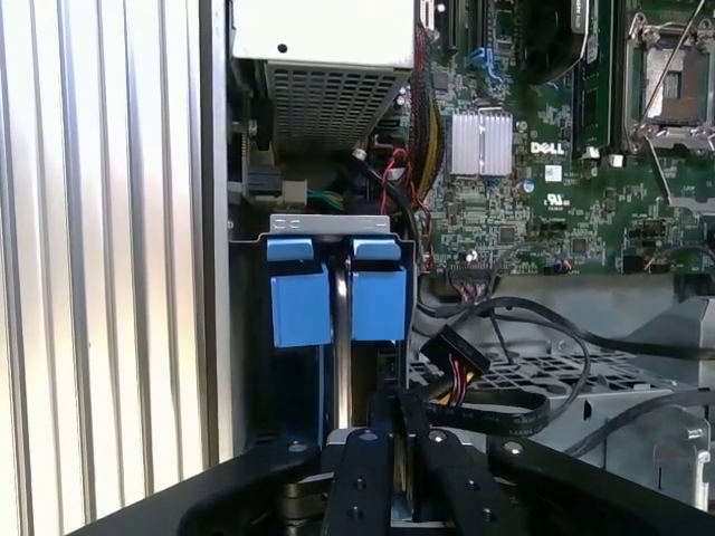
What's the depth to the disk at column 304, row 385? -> About 191 mm from the camera.
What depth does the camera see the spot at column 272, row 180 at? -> Estimated at 174 mm.
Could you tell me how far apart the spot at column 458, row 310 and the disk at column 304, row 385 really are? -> ~153 mm
